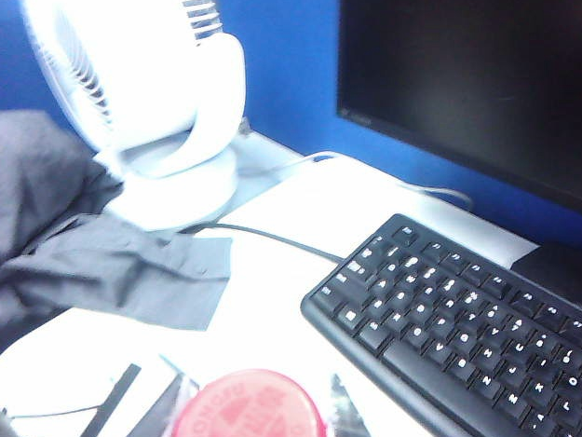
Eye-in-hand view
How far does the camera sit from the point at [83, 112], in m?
It's roughly 0.483 meters from the lens.

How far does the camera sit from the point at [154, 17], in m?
It's roughly 0.403 meters from the lens.

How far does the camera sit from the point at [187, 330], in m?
It's roughly 0.364 meters from the lens.

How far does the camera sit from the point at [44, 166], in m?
It's roughly 0.410 meters from the lens.

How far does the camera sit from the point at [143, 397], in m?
It's roughly 0.321 meters from the lens.

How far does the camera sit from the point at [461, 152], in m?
It's roughly 0.315 meters from the lens.

